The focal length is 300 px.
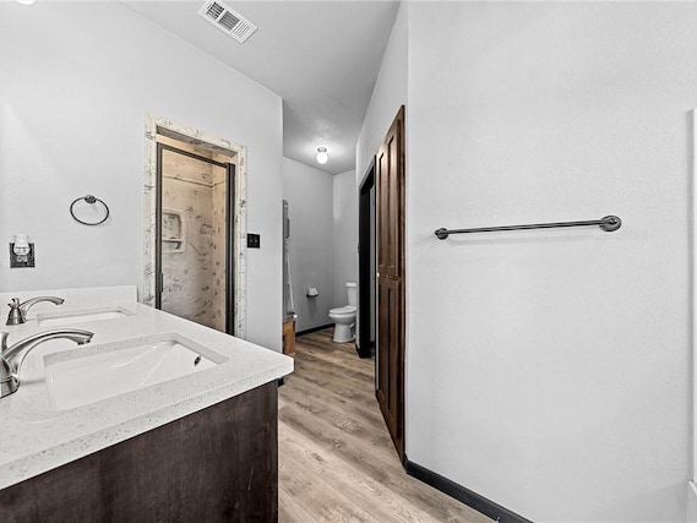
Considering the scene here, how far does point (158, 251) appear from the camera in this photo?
6.50ft

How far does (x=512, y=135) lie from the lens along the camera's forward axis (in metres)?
1.21

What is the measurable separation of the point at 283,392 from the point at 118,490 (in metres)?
2.00

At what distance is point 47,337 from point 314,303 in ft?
12.5

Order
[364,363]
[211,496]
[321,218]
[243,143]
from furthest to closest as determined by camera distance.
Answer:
[321,218] > [364,363] > [243,143] > [211,496]

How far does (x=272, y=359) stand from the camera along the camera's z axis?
77 centimetres

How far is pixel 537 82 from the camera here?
1142 mm

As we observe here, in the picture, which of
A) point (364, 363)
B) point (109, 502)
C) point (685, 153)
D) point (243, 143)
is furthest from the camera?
point (364, 363)

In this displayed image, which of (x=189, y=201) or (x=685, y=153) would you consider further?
(x=189, y=201)

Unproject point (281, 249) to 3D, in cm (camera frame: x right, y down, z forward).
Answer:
(-61, -11, 267)

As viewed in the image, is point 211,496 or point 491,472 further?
point 491,472

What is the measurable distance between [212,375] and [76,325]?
3.08ft

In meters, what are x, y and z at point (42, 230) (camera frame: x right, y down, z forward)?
(-1.51, -0.15, 1.44)

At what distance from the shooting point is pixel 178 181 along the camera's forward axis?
7.91ft

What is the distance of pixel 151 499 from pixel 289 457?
4.04ft

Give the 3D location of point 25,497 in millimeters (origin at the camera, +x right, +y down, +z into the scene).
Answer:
(-465, 340, 419)

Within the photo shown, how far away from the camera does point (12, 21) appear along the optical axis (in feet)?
4.52

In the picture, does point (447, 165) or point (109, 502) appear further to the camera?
point (447, 165)

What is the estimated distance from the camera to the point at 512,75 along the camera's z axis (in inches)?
47.4

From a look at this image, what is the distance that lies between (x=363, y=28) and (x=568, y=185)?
1637 millimetres

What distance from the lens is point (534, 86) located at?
1148 millimetres

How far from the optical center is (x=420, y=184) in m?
1.51

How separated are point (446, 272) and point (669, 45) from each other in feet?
3.20
